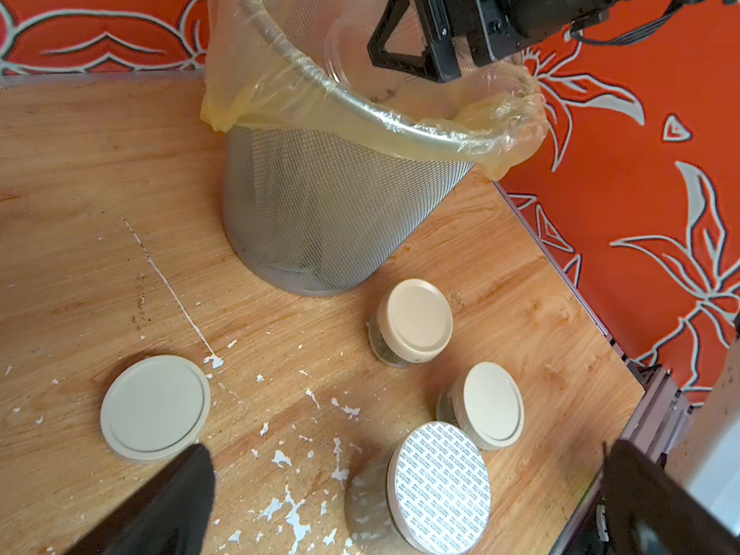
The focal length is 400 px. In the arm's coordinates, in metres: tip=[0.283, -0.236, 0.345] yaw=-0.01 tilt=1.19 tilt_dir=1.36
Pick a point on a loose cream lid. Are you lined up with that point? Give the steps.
Loose cream lid: at (155, 405)
Spot straight below the gripper: (226, 544)
Gap right in the image: about -0.083 m
Gap up in the image: about 0.087 m
Image right, in the arm's axes = (cos(yaw), sin(yaw)) = (cos(-0.01), sin(-0.01)) = (1.000, -0.010)
Image up, in the arm's axes = (-sin(yaw), cos(yaw)) = (0.010, 1.000)
Move = gap right * image right + gap up * image up = -0.083 * (1.000, -0.010) + 0.087 * (0.010, 1.000) = (-0.082, 0.088) m
Goal = tip + move = (0.283, -0.236) + (-0.082, 0.088) = (0.201, -0.148) m
Length of the move = sqrt((-0.082)^2 + 0.088^2) = 0.120 m
Lined up (within 0.02 m)? 0.120 >= 0.02, so no
